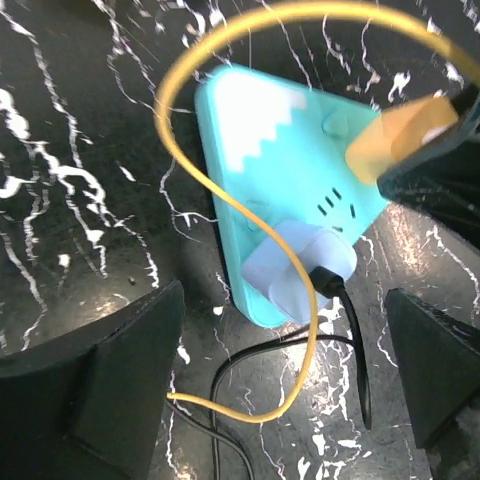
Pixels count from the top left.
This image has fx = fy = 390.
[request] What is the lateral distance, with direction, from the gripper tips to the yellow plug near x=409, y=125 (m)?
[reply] right: 0.059
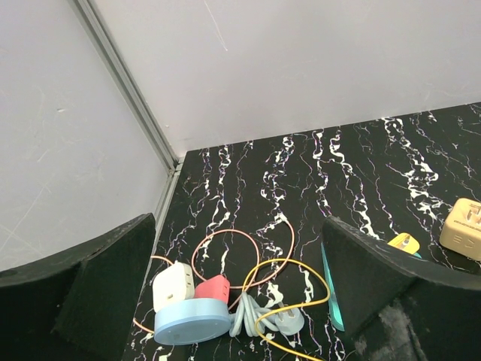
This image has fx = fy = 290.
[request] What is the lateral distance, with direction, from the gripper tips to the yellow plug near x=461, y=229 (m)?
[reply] right: 0.294
